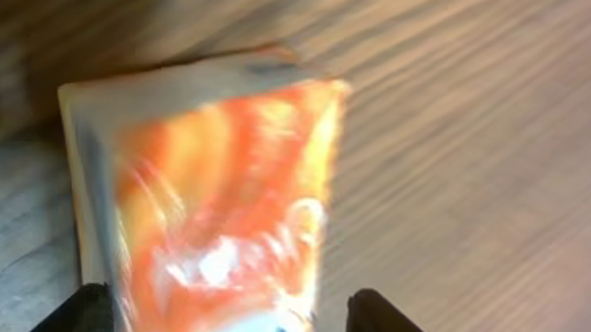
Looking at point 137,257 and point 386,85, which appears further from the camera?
point 386,85

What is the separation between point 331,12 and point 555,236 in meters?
0.17

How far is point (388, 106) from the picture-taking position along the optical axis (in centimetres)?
15.3

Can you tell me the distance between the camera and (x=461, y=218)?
199 millimetres

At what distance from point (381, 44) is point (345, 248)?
0.216 feet

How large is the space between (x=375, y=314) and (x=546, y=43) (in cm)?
13.2

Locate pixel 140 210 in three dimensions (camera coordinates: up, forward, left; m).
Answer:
(-0.008, 0.091, 0.027)

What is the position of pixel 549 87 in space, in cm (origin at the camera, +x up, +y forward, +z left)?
(2.8, 19.1, -8.7)

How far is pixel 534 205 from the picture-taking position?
0.731 feet

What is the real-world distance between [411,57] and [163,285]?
9.2 cm

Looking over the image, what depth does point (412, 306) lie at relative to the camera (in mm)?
209

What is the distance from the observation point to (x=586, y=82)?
0.20 metres

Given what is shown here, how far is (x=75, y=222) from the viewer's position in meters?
0.12

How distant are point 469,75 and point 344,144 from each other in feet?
0.15

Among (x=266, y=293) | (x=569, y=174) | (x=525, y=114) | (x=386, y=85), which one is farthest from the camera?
(x=569, y=174)

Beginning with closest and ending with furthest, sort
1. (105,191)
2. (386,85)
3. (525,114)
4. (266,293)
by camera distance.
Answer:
1. (105,191)
2. (266,293)
3. (386,85)
4. (525,114)

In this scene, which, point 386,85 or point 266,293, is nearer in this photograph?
point 266,293

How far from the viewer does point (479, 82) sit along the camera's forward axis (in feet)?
0.55

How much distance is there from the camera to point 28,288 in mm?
116

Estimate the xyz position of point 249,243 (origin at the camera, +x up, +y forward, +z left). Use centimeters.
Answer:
(-1.5, 10.6, 0.9)

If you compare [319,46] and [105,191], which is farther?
[319,46]

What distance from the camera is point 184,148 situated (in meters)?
0.09
